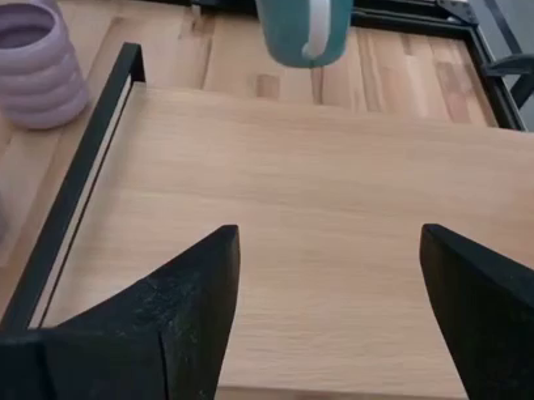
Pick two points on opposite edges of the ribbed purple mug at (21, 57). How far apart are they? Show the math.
True size ≈ 12.6 cm
Opposite edges: (4, 4), (45, 128)
Size in the image = √((45 − 4)² + (128 − 4)²) = 131 px
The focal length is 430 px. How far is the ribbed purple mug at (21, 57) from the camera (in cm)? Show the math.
Depth = focal length × true size / size in the image = 430 × 12.6 / 131 = 41.4 cm
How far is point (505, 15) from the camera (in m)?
2.464
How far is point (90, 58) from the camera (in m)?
0.534
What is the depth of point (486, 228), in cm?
28.0
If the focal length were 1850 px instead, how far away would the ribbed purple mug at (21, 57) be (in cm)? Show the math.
Depth = focal length × true size / size in the image = 1850 × 12.6 / 131 = 177.9 cm
